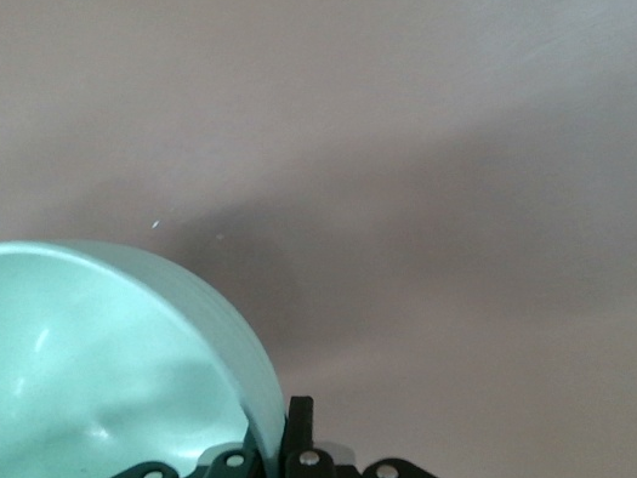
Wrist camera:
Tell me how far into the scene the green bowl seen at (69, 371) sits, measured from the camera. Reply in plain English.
The green bowl seen at (69, 371) has a depth from the camera of 187 mm.
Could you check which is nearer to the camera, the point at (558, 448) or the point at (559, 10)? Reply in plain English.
Looking at the point at (558, 448) and the point at (559, 10), the camera sits closer to the point at (559, 10).
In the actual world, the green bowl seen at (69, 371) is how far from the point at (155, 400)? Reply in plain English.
Measured point to point, the green bowl seen at (69, 371) and the point at (155, 400) are 36 mm apart.
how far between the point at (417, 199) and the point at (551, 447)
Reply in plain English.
Going straight from the point at (417, 199) to the point at (551, 447) covers 209 mm.
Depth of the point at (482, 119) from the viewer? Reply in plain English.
Along the camera's viewing axis, the point at (482, 119) is 294 mm out.
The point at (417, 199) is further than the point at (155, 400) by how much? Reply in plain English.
With the point at (155, 400) set to zero depth, the point at (417, 199) sits at 123 mm.
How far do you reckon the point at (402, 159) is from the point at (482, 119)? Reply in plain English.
The Euclidean distance from the point at (402, 159) to the point at (482, 119) measures 55 mm.
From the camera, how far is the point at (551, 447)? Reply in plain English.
From the look of it, the point at (551, 447) is 340 mm from the camera.
